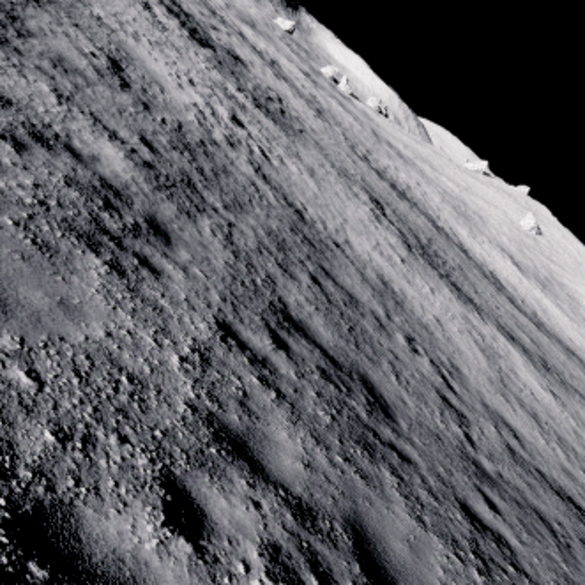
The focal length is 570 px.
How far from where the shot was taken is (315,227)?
629 inches

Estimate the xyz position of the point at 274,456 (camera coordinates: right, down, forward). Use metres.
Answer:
(-0.15, 1.61, 5.51)

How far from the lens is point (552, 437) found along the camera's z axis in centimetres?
1500

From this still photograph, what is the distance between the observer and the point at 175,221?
9620 mm

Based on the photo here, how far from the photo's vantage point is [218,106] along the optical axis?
793 inches

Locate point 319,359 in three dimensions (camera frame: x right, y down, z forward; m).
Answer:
(0.44, 1.03, 8.61)

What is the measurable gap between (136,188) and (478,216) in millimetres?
63124

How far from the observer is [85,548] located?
11.3 feet

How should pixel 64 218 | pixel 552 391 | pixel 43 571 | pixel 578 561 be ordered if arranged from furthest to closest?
pixel 552 391 > pixel 578 561 > pixel 64 218 > pixel 43 571

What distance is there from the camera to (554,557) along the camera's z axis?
7.97 meters

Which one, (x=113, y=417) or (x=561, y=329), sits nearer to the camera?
(x=113, y=417)

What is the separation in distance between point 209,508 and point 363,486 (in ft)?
7.48

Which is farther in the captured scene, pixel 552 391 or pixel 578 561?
pixel 552 391

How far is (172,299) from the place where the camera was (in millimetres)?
7086

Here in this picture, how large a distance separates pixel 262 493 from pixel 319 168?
68.5 feet

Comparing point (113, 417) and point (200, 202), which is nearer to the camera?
point (113, 417)

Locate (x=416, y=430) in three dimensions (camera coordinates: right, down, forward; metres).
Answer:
(2.02, 2.24, 8.82)

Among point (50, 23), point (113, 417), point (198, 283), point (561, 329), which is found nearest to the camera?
point (113, 417)

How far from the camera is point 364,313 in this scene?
41.2ft

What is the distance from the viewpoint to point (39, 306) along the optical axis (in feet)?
17.4

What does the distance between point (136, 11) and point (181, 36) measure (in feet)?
10.6

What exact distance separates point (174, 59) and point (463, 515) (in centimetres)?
1906

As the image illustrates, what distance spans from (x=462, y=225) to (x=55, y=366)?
5272 centimetres
